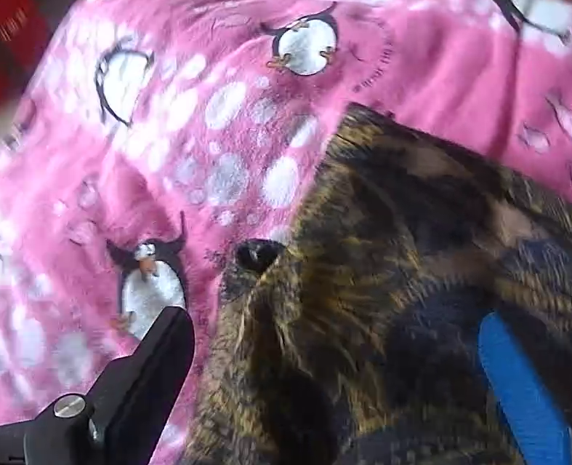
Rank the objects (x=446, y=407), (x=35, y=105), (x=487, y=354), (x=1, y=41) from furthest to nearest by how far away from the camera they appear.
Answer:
(x=1, y=41)
(x=35, y=105)
(x=446, y=407)
(x=487, y=354)

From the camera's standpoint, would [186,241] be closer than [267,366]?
No

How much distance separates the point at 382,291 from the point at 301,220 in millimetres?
34

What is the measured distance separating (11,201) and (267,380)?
19.8cm

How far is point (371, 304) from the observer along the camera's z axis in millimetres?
136

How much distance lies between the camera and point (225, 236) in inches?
7.36

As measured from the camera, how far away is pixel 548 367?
81mm

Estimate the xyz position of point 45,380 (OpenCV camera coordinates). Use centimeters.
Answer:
(-10.9, 6.8, 17.4)

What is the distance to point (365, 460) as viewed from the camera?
12.8cm

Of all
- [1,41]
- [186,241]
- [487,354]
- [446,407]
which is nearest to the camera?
[487,354]

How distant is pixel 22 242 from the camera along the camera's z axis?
20.2 centimetres

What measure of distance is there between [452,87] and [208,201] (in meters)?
0.114

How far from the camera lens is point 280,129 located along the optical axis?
7.29 inches

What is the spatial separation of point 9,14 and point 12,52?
11.8 centimetres

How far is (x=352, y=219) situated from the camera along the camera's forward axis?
140mm

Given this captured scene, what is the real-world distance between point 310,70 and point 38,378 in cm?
18.6

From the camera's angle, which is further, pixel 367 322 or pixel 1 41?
pixel 1 41

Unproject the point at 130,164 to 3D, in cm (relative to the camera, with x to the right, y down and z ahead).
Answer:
(-8.0, -3.3, 21.7)

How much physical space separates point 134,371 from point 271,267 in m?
0.070

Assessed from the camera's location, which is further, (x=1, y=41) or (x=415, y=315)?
(x=1, y=41)

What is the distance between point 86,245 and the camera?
194mm

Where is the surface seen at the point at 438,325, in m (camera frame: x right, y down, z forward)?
(0.046, 0.029, 0.130)

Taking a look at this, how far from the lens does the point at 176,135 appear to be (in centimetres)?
20.3
